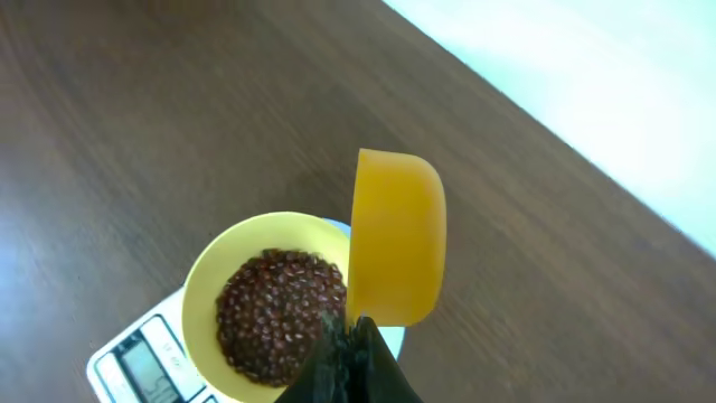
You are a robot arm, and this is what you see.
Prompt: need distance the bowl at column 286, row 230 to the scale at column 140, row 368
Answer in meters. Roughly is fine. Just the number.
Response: 0.14

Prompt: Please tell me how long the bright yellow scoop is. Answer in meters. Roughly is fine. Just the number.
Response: 0.06

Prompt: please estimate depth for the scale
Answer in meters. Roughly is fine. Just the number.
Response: 0.26

